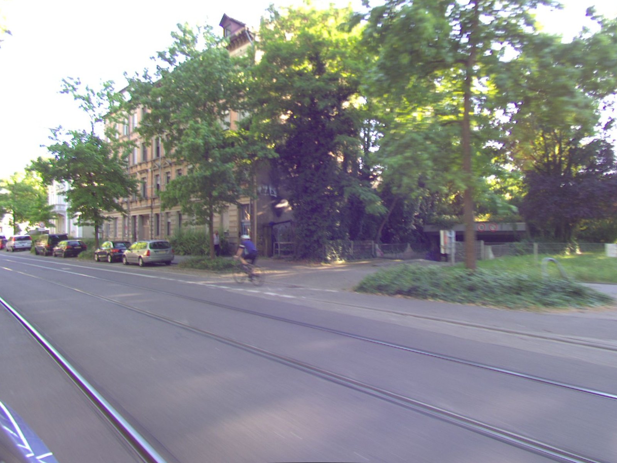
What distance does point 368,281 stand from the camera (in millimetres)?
13338

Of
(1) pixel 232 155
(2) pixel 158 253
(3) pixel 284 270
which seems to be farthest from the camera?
(2) pixel 158 253

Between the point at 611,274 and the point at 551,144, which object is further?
the point at 551,144

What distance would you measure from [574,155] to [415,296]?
20.7 meters

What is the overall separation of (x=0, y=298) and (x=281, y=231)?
1847 cm

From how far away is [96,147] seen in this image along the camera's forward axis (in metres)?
30.1

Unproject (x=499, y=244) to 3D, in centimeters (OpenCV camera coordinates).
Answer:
(1833, 116, 3642)

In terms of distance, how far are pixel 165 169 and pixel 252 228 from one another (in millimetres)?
13452

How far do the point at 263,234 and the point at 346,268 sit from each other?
8.80 metres

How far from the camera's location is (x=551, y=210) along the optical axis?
22.6 m

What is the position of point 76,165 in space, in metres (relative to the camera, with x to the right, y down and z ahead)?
(-15.67, -4.34, 26.47)

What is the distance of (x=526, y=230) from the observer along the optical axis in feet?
83.8

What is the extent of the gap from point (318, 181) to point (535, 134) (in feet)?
37.6

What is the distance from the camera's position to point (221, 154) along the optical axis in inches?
699

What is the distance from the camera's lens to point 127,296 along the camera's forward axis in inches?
393

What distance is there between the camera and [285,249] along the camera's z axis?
90.6 ft

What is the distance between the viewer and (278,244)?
27.2 meters

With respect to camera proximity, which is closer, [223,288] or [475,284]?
[475,284]

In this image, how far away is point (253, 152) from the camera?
17.7 metres

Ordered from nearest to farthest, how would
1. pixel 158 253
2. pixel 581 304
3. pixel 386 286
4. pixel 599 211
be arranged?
pixel 581 304 → pixel 386 286 → pixel 158 253 → pixel 599 211

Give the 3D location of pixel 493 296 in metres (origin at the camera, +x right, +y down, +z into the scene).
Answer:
(4.29, 1.46, 8.81)

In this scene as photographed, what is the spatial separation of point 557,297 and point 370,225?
17.3m

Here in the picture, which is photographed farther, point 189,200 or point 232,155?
point 189,200
